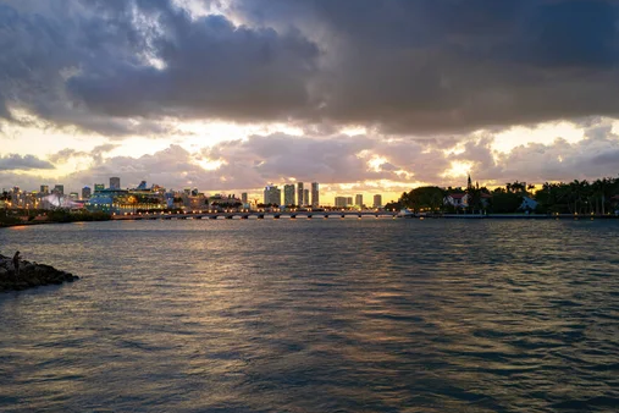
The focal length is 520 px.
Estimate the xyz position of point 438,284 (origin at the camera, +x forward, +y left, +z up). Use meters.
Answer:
(42.79, -10.67, -6.41)

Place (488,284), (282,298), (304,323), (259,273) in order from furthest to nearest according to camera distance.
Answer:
(259,273) > (488,284) > (282,298) > (304,323)

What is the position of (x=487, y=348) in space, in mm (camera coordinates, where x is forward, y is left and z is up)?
(21512, -7382, -5900)

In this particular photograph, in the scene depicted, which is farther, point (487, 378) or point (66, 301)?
point (66, 301)

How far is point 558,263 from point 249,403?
53372 millimetres

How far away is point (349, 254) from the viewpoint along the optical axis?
247 feet

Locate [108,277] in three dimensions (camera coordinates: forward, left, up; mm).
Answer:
(50099, 19362, -6887)

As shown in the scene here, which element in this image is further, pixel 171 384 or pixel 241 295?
pixel 241 295

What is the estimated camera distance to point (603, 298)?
113ft

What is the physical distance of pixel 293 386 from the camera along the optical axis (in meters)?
17.1

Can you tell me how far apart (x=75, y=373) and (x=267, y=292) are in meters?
20.6

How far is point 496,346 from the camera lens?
71.8ft

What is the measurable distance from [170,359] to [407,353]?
942cm

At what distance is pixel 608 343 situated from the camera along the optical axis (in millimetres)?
22136

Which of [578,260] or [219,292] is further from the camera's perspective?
[578,260]

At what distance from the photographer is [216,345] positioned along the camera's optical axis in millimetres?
22737

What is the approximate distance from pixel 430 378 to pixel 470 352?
3.92 metres

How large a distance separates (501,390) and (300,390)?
6.34 meters

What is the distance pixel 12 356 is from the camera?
21.5m

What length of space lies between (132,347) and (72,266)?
4457 centimetres

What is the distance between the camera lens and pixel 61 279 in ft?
152

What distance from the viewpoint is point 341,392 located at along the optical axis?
1649 centimetres

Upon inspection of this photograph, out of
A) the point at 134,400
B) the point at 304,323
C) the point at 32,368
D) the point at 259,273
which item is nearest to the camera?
the point at 134,400
